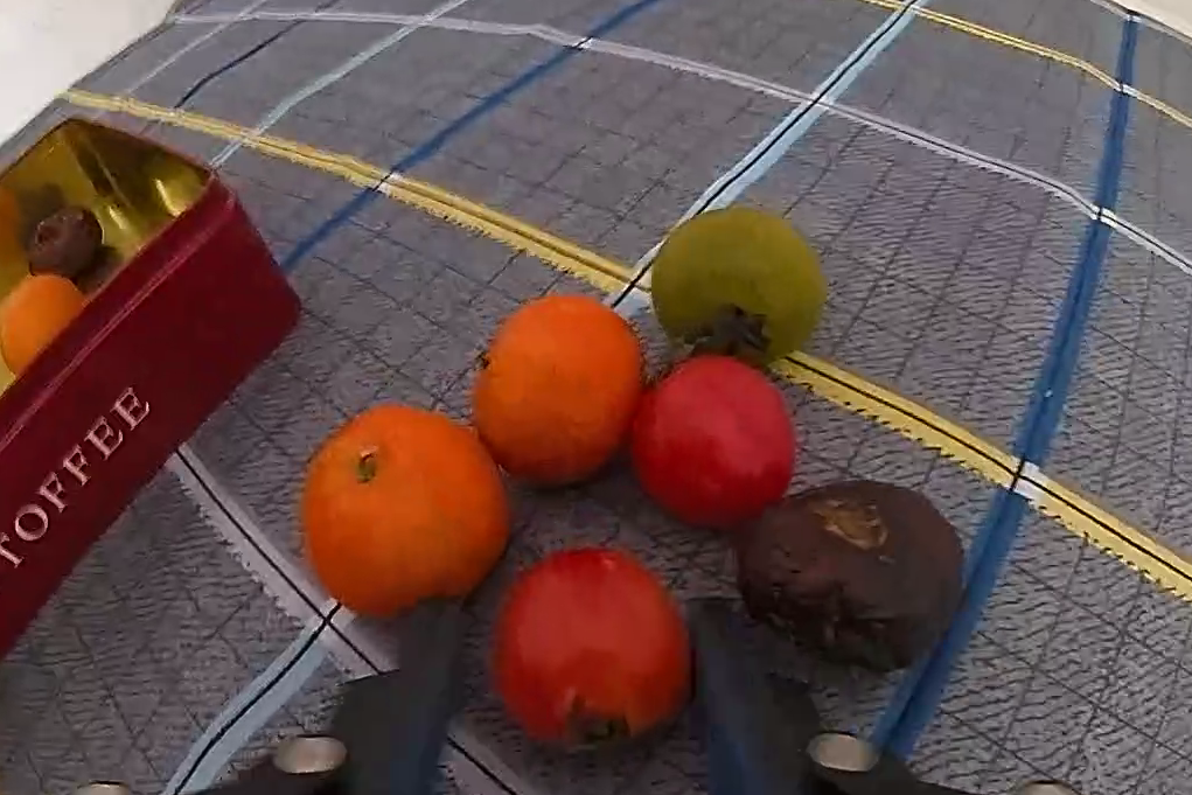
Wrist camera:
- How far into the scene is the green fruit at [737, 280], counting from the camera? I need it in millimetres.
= 136
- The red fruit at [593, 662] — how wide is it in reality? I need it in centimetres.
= 3.1
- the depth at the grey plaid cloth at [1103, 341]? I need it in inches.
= 5.7
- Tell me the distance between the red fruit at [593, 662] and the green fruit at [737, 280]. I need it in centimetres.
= 7.8
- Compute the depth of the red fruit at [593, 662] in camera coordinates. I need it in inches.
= 4.0
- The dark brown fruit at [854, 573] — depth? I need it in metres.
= 0.101
